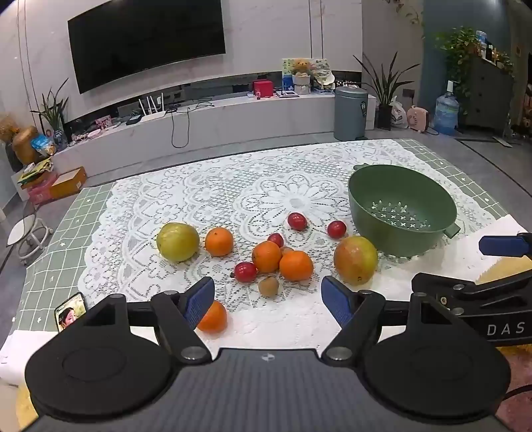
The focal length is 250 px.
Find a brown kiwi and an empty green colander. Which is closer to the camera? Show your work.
Brown kiwi: pixel (268, 286), depth ≈ 32.2 cm
Empty green colander: pixel (402, 209), depth ≈ 44.9 cm
Depths: 32.2 < 44.9
Closer to the camera: brown kiwi
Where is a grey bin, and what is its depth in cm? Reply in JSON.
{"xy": [351, 113], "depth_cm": 159.1}
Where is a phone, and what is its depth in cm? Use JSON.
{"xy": [70, 312], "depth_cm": 29.1}
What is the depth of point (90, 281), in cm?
35.6
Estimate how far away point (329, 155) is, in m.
0.656
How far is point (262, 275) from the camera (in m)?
0.361
